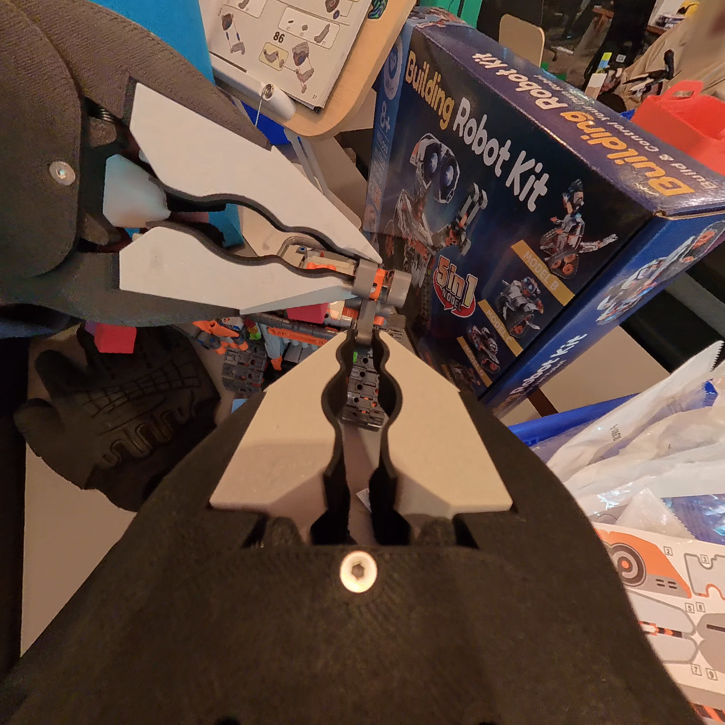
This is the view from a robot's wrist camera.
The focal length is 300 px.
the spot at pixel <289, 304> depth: 13.4 centimetres
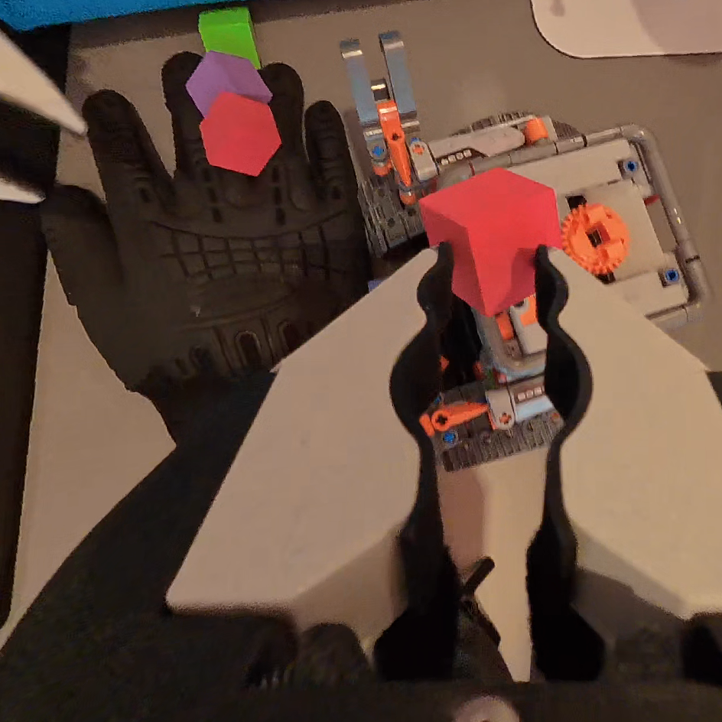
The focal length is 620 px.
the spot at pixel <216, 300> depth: 32.0 centimetres
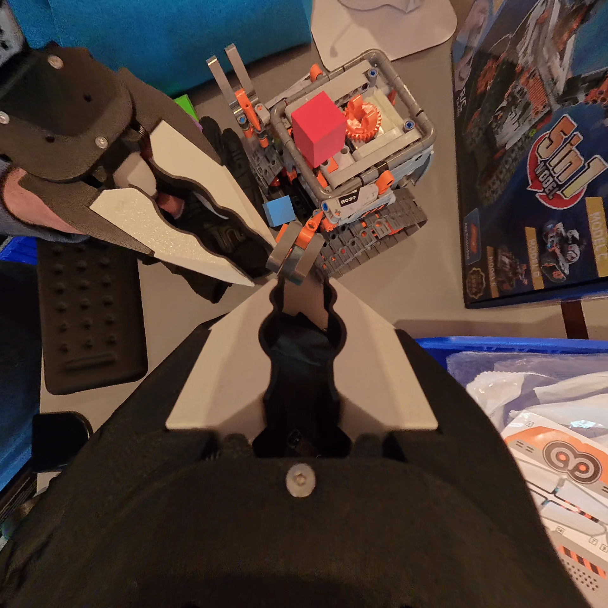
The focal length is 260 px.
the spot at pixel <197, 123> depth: 27.6 centimetres
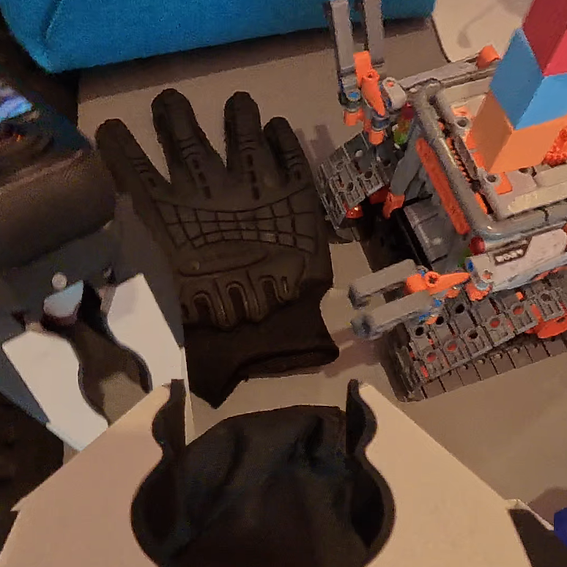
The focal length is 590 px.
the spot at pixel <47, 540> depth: 7.8 centimetres
